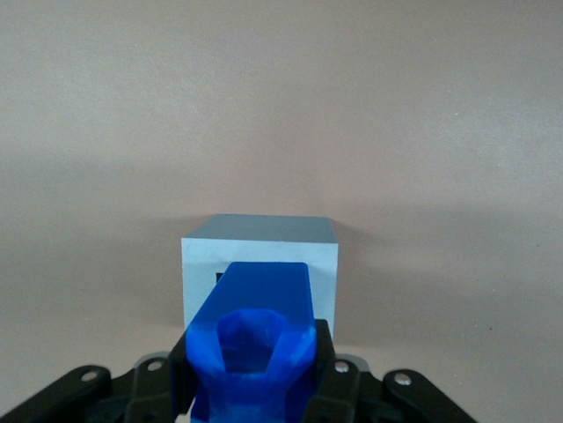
1. How far is the spot at (24, 312) from me, looking through this camera, in inches? Round it. Just the number.
12
2. Given the spot at (246, 326) and the spot at (317, 183), return the one closer to the camera.
spot at (246, 326)
3. Please tell me the depth of the spot at (345, 137) as seen from the camera. I need it in inches. Round it. Just the number.
10
4. Compute the depth of the spot at (412, 352) in camera coordinates. I need it in inches. Round it. Just the number.
11
5. Depth reading at the spot at (393, 367), in inches? Round it. Just the number.
11
